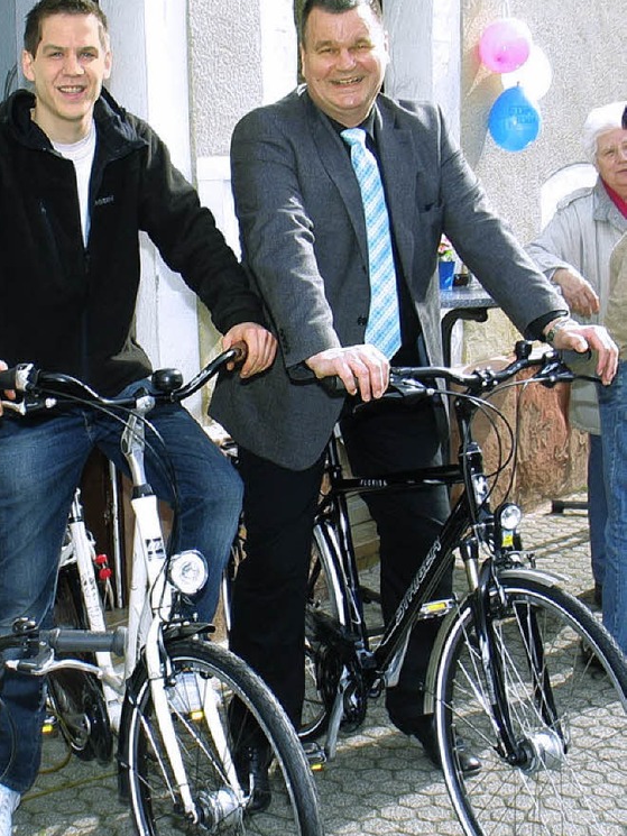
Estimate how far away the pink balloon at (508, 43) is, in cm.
662.9
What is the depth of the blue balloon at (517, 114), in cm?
674.6
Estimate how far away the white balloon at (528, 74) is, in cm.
695.7
